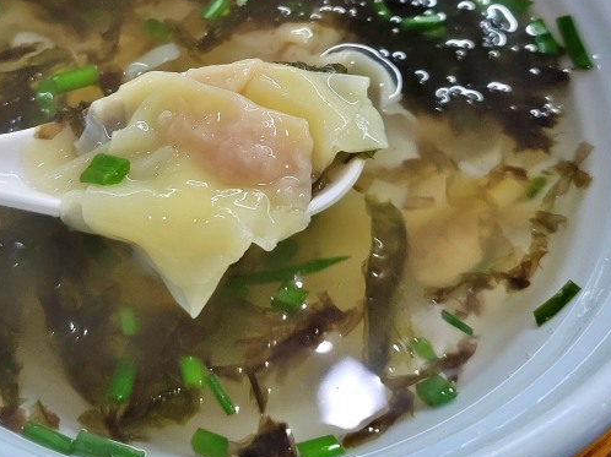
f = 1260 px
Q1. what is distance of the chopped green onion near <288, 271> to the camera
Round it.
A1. 10 inches

